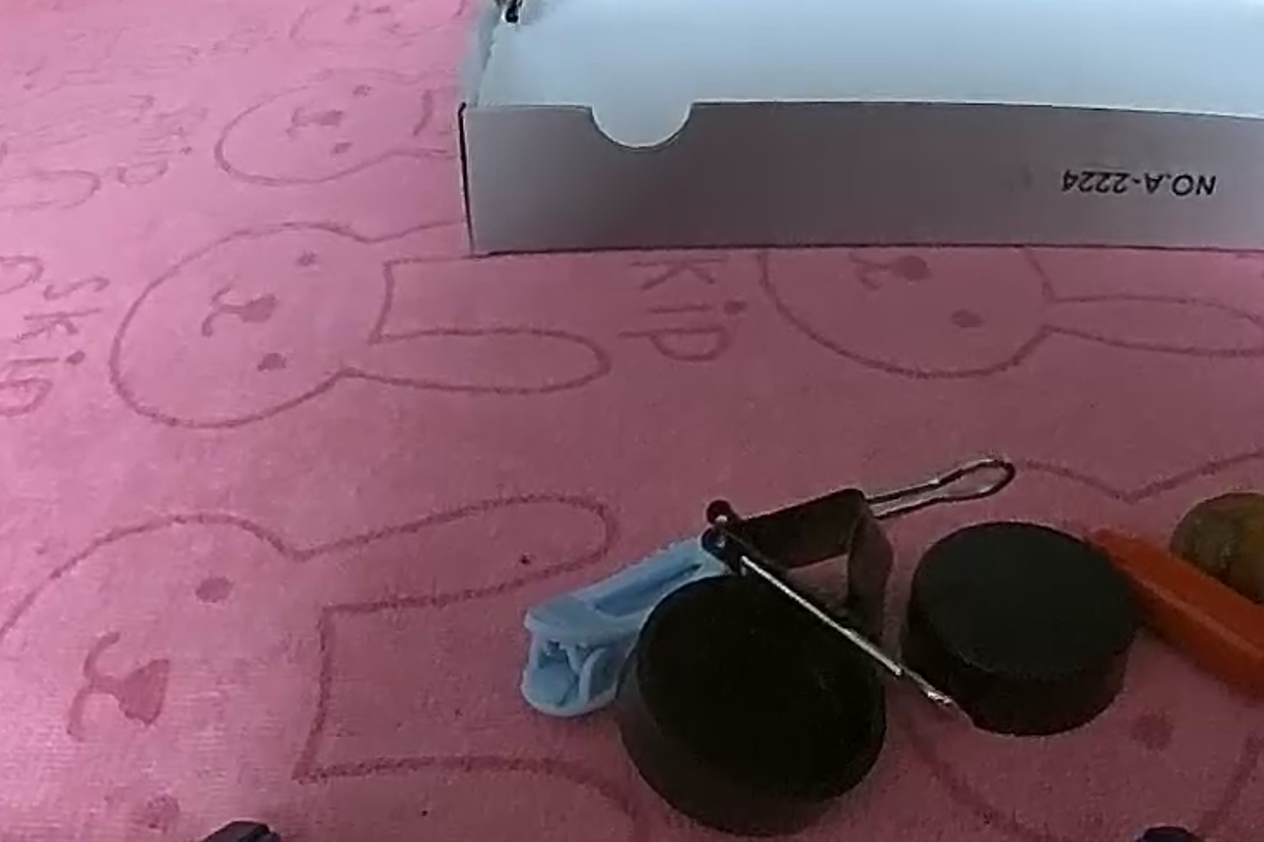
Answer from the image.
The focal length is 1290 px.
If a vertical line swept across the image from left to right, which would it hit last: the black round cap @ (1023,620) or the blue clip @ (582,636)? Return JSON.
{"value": "the black round cap"}
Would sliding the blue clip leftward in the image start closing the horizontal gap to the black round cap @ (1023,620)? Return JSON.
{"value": "no"}
